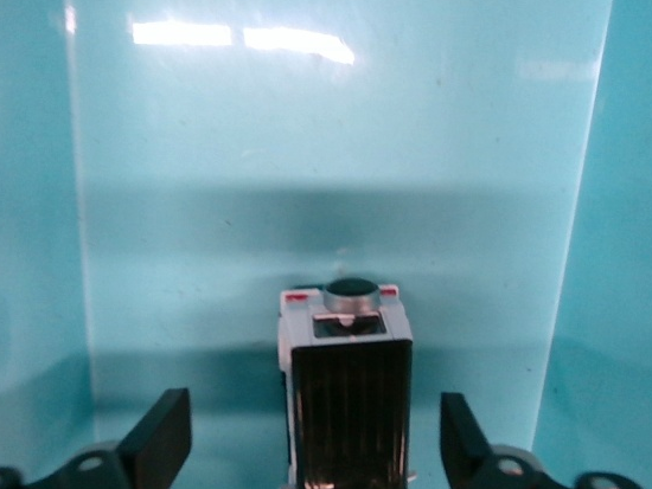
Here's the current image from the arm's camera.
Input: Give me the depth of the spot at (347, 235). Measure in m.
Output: 0.203 meters or so.
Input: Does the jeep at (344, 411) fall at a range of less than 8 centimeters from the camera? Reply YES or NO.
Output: NO.
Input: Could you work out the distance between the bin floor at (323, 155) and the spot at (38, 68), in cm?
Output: My estimate is 10.6 centimeters.
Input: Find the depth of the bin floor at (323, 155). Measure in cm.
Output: The camera is 19.4 centimeters from the bin floor at (323, 155).
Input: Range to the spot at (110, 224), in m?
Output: It's roughly 0.193 meters from the lens.
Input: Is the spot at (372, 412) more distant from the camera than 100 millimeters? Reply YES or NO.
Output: YES.
